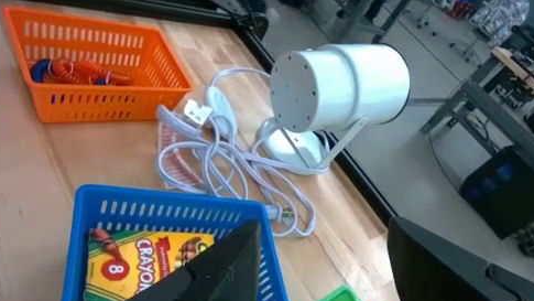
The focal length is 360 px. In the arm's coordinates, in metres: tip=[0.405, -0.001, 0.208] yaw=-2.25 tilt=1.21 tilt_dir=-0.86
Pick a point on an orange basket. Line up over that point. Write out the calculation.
Orange basket: at (50, 35)
Going straight down, the gripper lands: below the image
Error right in the image ≈ -0.216 m
Error up in the image ≈ 0.300 m
Image right, in the arm's axes = (cos(yaw), sin(yaw)) = (cos(-2.25), sin(-2.25)) = (-0.628, -0.778)
Image up, in the arm's axes = (-sin(yaw), cos(yaw)) = (0.778, -0.628)
Move = error right × image right + error up × image up = -0.216 × (-0.628, -0.778) + 0.300 × (0.778, -0.628) = (0.369, -0.020) m
Target = tip + move = (0.405, -0.001) + (0.369, -0.020) = (0.774, -0.021) m
Distance to move = √(0.369² + (-0.020)²) = 0.370 m
Lined up before the move (within 0.02 m)? 0.370 ≥ 0.02, so no
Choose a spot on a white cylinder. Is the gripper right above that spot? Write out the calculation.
White cylinder: at (340, 84)
Going straight down, the gripper lands: below the image
Error right in the image ≈ 0.077 m
Error up in the image ≈ 0.284 m
Image right, in the arm's axes = (cos(yaw), sin(yaw)) = (cos(-2.25), sin(-2.25)) = (-0.628, -0.778)
Image up, in the arm's axes = (-sin(yaw), cos(yaw)) = (0.778, -0.628)
Move = error right × image right + error up × image up = 0.077 × (-0.628, -0.778) + 0.284 × (0.778, -0.628) = (0.173, -0.238) m
Target = tip + move = (0.405, -0.001) + (0.173, -0.238) = (0.578, -0.239) m
Distance to move = √(0.173² + (-0.238)²) = 0.294 m
Lined up (within 0.02 m)? 0.294 ≥ 0.02, so no
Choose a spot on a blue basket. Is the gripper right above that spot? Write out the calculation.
Blue basket: at (113, 207)
Going straight down, the gripper lands: below the image
Error right in the image ≈ -0.087 m
Error up in the image ≈ 0.115 m
Image right, in the arm's axes = (cos(yaw), sin(yaw)) = (cos(-2.25), sin(-2.25)) = (-0.628, -0.778)
Image up, in the arm's axes = (-sin(yaw), cos(yaw)) = (0.778, -0.628)
Move = error right × image right + error up × image up = -0.087 × (-0.628, -0.778) + 0.115 × (0.778, -0.628) = (0.144, -0.005) m
Target = tip + move = (0.405, -0.001) + (0.144, -0.005) = (0.549, -0.006) m
Distance to move = √(0.144² + (-0.005)²) = 0.144 m
Lined up (within 0.02 m)? 0.144 ≥ 0.02, so no
